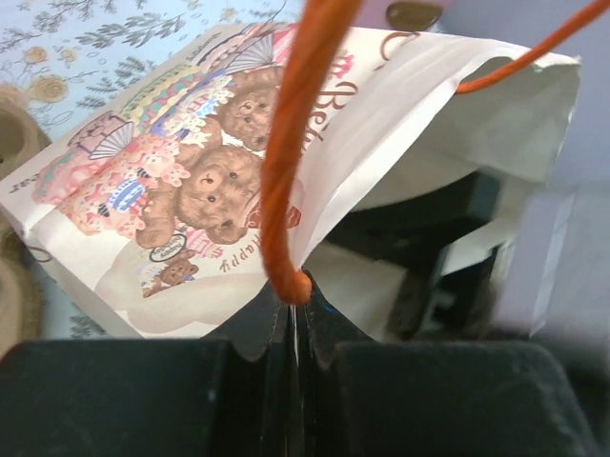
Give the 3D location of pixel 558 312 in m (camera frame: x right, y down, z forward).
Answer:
(0.054, 0.017, 0.077)

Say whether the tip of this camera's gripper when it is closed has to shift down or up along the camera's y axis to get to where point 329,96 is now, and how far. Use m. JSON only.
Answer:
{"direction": "up", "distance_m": 0.083}

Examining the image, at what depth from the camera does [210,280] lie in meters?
0.150

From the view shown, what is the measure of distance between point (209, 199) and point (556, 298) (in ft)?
0.423

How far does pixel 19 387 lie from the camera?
3.1cm

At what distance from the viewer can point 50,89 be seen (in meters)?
0.344

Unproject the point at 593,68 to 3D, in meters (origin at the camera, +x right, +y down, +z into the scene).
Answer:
(0.324, -0.180, 0.405)

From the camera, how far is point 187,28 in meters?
0.397

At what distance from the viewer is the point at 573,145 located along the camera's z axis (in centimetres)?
45.2

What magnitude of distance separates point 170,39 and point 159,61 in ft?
0.099

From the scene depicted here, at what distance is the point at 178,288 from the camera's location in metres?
0.149

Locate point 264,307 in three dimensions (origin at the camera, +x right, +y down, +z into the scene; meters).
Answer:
(-0.009, 0.020, 0.100)

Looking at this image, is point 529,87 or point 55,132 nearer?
point 529,87

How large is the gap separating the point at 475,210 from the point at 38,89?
387 mm

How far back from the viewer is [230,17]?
0.414 meters

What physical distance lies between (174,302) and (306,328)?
79 mm

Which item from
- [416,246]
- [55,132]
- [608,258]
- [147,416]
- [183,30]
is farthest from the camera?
[183,30]

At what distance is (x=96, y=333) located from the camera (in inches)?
11.83

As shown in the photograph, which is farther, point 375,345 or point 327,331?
point 327,331

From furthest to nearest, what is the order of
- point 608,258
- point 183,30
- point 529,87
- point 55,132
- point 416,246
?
point 183,30
point 55,132
point 416,246
point 529,87
point 608,258

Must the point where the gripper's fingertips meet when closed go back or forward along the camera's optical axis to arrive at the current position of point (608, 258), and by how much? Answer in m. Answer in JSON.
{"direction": "back", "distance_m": 0.075}

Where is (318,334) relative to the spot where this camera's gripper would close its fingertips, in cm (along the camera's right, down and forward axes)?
(0.6, 0.4, -6.9)

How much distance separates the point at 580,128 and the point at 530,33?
12.8 cm

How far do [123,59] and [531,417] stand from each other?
1.422 feet

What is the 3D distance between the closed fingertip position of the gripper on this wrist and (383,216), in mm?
60

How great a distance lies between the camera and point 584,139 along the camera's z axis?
17.31 inches
